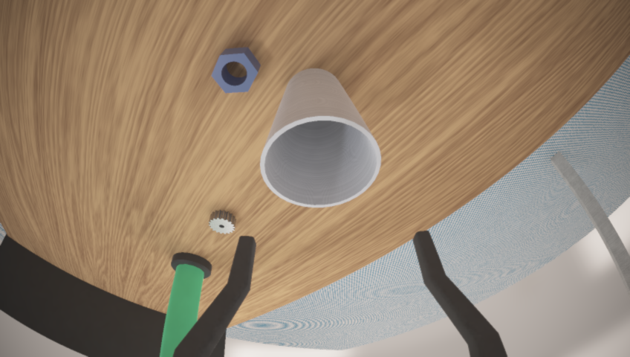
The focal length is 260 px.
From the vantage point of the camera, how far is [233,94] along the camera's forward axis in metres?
0.254

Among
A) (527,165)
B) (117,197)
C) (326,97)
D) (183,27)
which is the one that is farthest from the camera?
(527,165)

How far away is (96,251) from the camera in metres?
0.485

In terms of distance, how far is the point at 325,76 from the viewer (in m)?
0.221

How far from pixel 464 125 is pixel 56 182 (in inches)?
26.51

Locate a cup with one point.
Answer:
(319, 146)

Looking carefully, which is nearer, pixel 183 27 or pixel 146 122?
pixel 183 27

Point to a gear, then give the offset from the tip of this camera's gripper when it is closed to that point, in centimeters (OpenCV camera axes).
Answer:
(222, 222), offset (-15.0, 3.4, 24.5)

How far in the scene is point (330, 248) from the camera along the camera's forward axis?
0.472 m

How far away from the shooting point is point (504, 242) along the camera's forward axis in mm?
1927

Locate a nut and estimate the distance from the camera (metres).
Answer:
[231,80], 0.231 metres

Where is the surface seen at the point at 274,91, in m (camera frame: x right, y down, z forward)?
(-0.041, -0.088, 0.255)

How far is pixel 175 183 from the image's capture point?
0.337 m

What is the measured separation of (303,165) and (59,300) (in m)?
1.050

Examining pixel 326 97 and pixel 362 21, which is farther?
pixel 362 21

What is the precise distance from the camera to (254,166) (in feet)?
1.064

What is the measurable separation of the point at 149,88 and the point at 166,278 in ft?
1.733

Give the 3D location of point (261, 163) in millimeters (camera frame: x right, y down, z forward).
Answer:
(-35, -10, 173)

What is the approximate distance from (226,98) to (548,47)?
39.3cm

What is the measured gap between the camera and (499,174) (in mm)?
358
